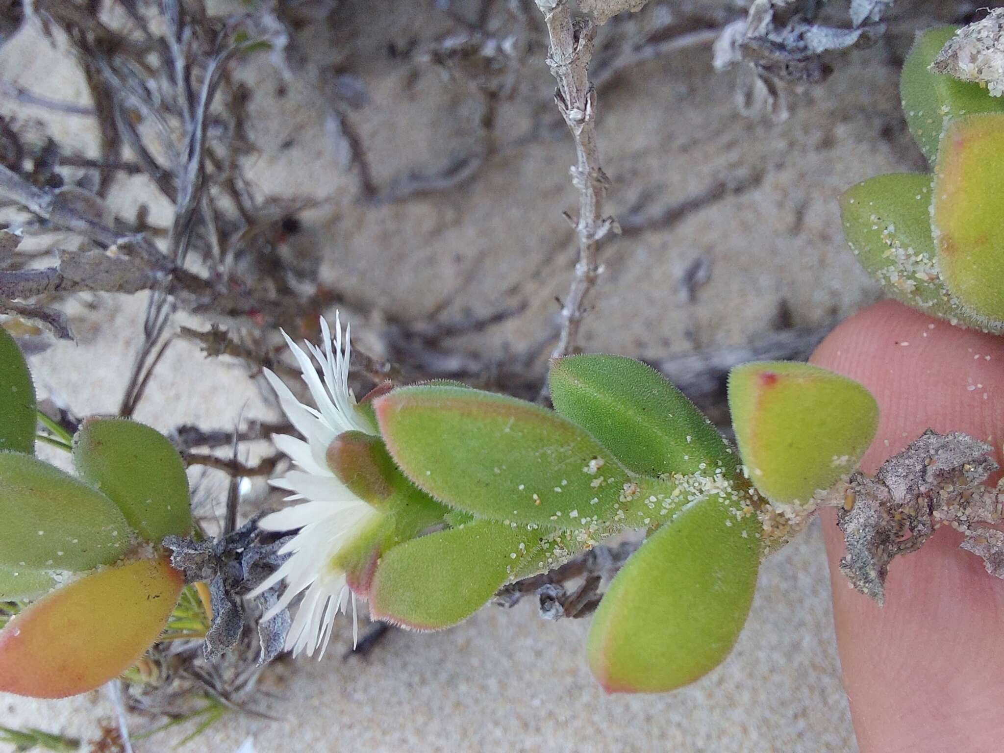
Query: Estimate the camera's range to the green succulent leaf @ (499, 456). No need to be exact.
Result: 81 millimetres.
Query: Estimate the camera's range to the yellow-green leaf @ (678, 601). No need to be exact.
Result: 79 millimetres.
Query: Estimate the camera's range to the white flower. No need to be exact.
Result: 83 millimetres.
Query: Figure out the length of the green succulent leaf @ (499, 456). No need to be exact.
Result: 18 millimetres.
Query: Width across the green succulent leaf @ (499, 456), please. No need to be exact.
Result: 9 millimetres.
